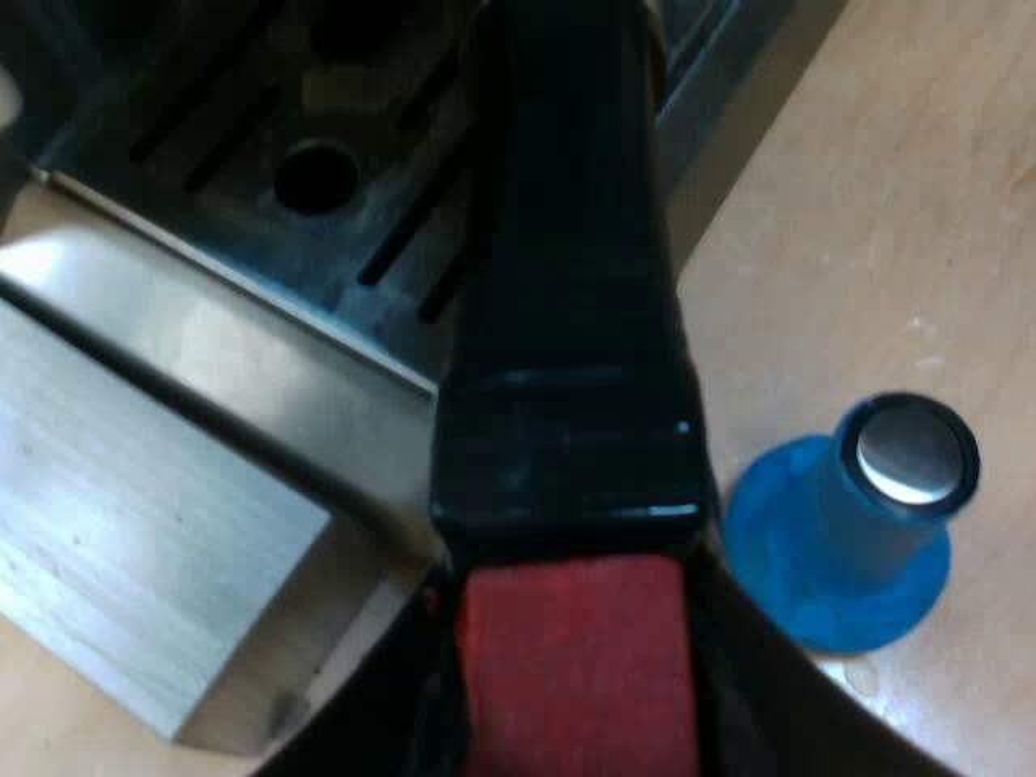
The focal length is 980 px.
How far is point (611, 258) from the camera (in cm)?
10.3
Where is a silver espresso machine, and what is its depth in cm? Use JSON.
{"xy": [309, 243], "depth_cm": 21.1}
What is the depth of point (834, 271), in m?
0.265
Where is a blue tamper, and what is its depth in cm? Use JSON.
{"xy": [860, 517], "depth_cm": 17.8}
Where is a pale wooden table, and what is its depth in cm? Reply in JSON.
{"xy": [876, 195], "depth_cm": 27.3}
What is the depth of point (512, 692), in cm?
8.4
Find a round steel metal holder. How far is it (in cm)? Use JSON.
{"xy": [910, 452], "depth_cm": 17.3}
